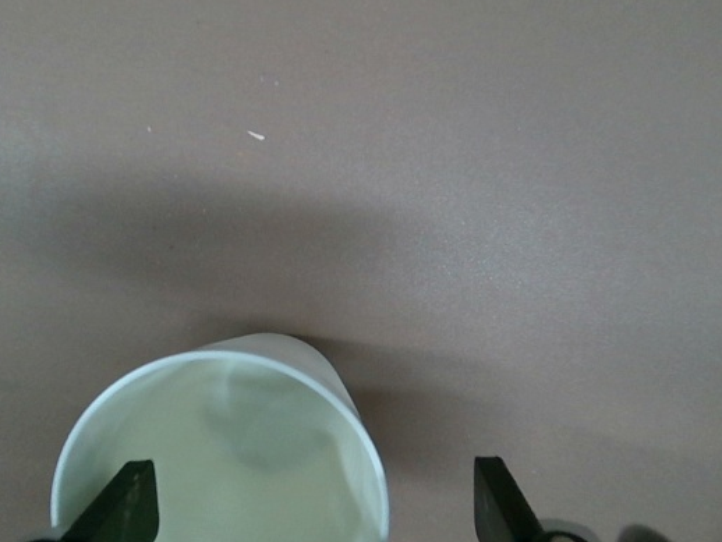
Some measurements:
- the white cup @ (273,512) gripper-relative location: Left 2 centimetres, down 3 centimetres and forward 2 centimetres
